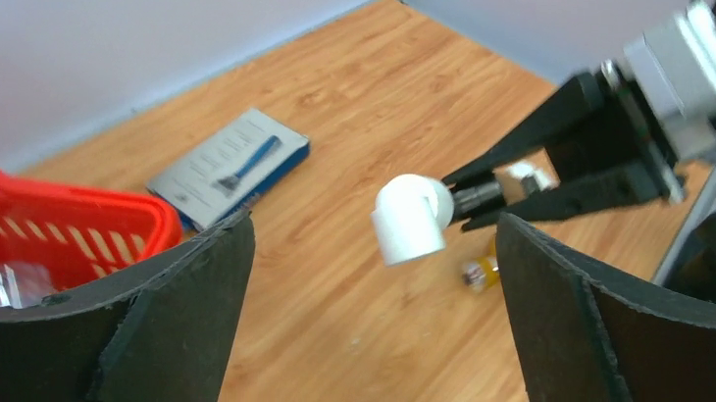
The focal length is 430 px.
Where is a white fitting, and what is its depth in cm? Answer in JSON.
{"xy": [412, 215], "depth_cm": 21.8}
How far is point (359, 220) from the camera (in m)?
0.56
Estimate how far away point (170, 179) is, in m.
0.54
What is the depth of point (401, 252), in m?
0.21
